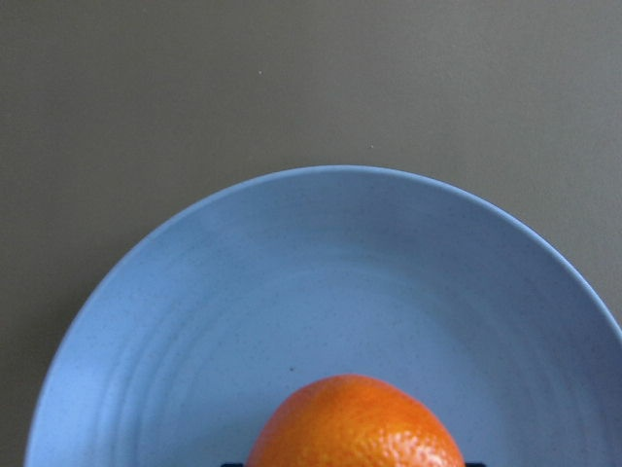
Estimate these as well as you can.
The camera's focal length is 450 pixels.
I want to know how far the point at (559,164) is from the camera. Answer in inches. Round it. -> 8 inches
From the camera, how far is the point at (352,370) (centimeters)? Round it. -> 19 centimeters
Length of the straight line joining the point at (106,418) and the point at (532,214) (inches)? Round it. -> 8 inches
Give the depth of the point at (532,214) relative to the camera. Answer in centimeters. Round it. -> 20 centimeters
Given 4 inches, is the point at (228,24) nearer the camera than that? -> no
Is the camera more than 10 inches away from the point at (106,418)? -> no
